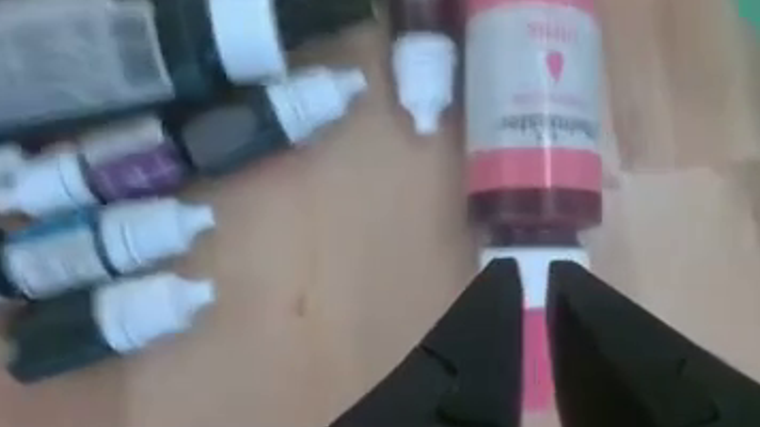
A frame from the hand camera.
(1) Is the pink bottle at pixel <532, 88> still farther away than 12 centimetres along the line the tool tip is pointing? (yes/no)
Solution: No
